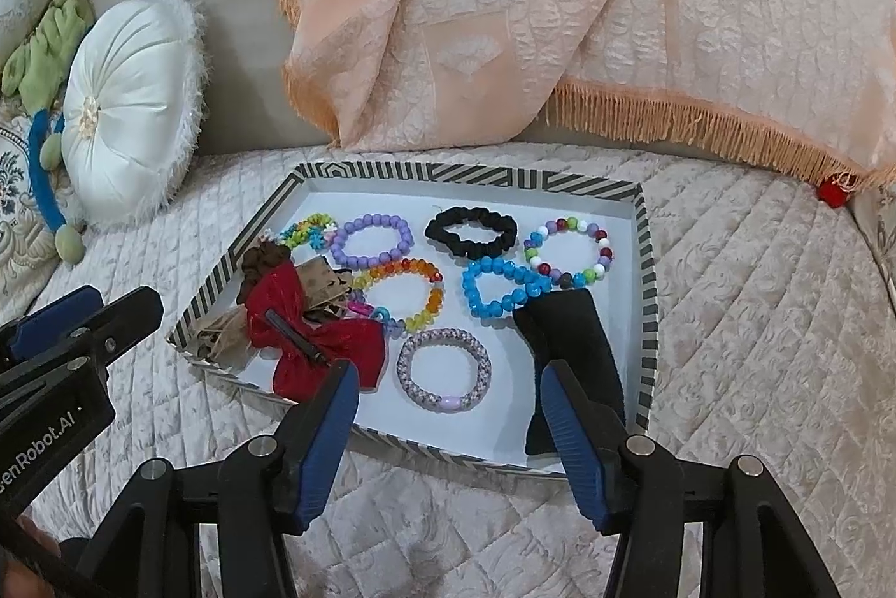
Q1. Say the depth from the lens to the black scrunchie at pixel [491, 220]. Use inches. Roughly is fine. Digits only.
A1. 12

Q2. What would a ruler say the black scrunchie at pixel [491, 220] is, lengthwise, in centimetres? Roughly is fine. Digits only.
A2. 7

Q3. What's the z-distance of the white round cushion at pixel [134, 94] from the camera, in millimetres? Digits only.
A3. 365

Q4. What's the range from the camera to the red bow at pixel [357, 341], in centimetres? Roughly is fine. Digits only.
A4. 25

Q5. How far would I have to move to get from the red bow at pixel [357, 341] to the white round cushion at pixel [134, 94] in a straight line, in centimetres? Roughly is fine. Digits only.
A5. 47

